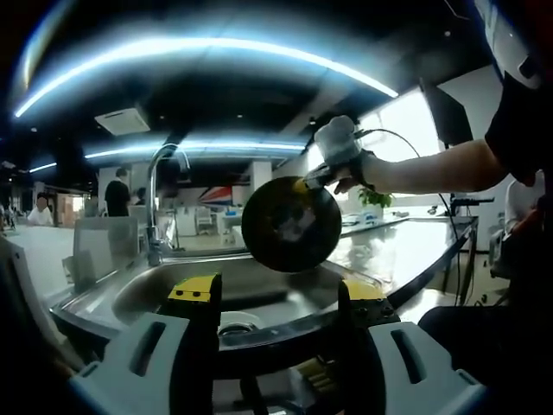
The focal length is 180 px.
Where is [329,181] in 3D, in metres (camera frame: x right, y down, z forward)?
(0.091, -0.045, 0.345)

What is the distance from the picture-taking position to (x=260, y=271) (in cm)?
46.8

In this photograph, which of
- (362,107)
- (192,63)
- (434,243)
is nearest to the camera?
(434,243)

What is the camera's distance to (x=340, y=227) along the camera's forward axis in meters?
0.357

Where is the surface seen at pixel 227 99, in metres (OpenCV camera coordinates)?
(-0.851, -1.633, 2.411)

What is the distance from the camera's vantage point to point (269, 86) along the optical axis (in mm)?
2229

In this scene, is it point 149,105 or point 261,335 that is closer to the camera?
point 261,335

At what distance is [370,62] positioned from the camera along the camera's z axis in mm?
1502

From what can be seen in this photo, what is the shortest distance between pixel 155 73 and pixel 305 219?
267.7cm

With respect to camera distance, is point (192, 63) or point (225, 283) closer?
point (225, 283)

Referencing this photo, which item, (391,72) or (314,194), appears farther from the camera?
(391,72)

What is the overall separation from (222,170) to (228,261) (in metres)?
4.592

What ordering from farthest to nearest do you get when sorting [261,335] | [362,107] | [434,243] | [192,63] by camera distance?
[362,107] → [192,63] → [434,243] → [261,335]

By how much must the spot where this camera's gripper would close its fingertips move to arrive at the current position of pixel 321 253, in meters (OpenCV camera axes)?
(0.081, 0.047, 0.227)

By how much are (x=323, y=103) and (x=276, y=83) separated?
0.889m

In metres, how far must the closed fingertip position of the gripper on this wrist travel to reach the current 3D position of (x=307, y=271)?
0.334

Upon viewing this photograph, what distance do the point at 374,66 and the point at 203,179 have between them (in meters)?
4.522

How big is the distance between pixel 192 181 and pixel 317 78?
3913 millimetres

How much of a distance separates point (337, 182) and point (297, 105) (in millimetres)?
2834

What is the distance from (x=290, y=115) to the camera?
2.981m

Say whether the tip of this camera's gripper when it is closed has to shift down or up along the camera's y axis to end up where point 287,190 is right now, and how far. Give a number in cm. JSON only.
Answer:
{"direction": "up", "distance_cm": 8.2}

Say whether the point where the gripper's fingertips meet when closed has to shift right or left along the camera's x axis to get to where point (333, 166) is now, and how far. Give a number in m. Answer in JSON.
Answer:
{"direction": "right", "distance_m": 0.094}

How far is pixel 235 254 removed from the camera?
0.486 metres

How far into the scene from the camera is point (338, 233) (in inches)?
13.99

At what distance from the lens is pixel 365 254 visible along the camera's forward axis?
40.5 centimetres

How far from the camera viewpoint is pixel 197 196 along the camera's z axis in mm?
4455

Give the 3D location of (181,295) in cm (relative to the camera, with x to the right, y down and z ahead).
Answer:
(-5.2, 4.7, 7.6)
